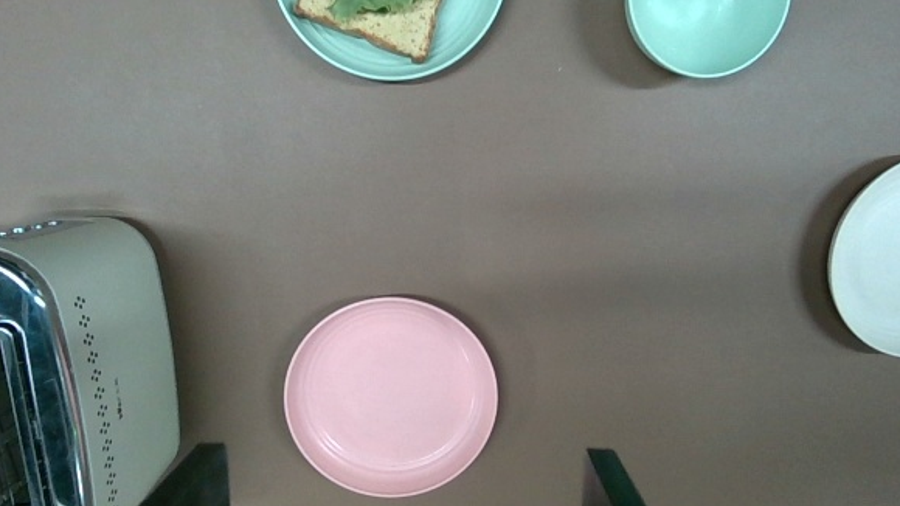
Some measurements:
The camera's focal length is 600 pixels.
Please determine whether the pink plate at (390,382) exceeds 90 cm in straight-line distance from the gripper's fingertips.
no
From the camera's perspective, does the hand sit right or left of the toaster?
right
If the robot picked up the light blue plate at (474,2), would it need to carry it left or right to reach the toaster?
left
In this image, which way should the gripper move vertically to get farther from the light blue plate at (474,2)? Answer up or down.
down
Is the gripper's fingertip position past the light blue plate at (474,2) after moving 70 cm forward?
yes
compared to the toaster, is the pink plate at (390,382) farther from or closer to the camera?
farther
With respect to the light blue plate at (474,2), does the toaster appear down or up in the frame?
down
